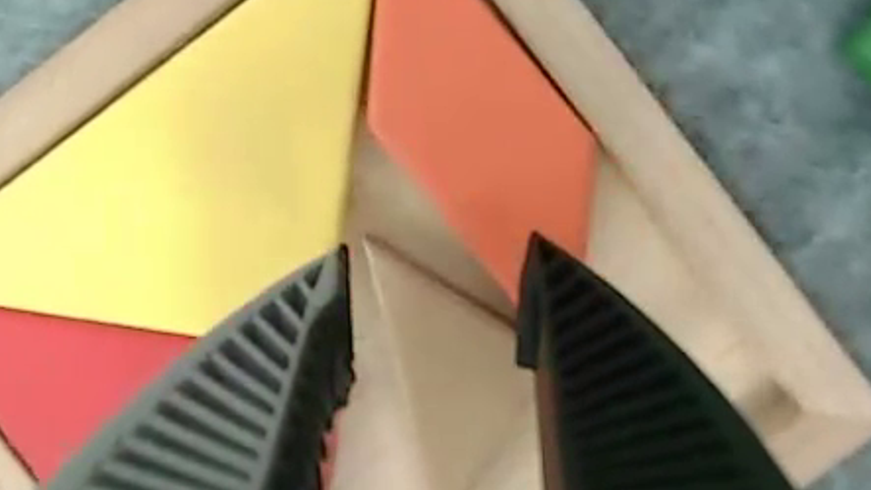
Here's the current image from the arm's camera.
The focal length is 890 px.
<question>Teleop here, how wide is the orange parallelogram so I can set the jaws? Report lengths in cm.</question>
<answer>approximately 2.4 centimeters</answer>
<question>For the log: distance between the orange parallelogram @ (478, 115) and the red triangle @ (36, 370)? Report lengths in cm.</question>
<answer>approximately 7.4 centimeters</answer>
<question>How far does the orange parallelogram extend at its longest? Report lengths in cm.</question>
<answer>approximately 4.7 centimeters</answer>
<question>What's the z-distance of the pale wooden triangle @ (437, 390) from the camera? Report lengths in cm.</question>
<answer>approximately 13.2 centimeters</answer>
